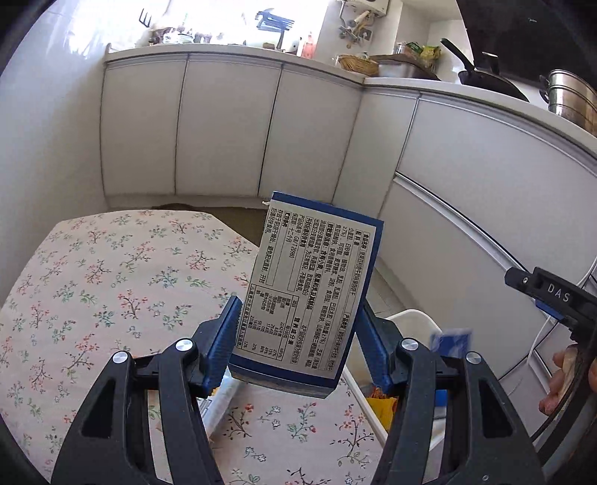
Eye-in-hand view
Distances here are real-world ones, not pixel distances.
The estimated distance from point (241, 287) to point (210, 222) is 20.6 cm.
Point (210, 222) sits 48.9 cm from the camera.
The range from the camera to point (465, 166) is 49.0 cm.
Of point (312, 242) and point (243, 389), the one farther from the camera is point (243, 389).
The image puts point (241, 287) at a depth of 35.7 cm.
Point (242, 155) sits 94.7 cm from the camera.
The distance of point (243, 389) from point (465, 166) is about 70.3 cm.
